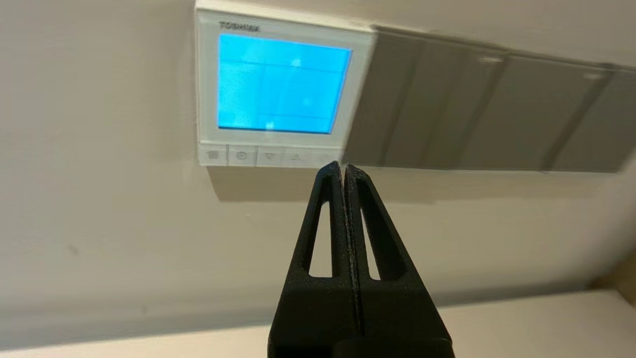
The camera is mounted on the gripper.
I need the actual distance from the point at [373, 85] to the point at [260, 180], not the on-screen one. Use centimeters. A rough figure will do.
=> 10cm
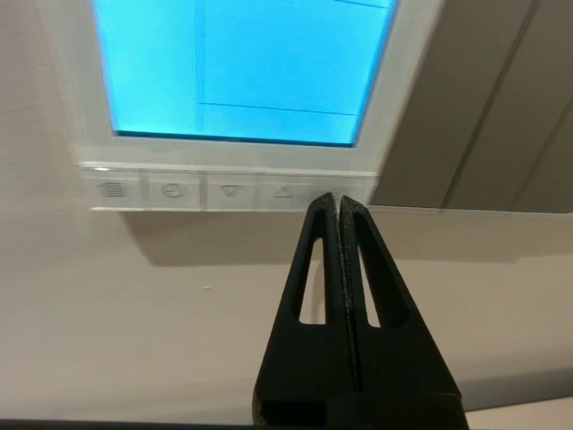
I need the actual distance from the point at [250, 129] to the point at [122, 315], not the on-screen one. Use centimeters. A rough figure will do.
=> 12cm
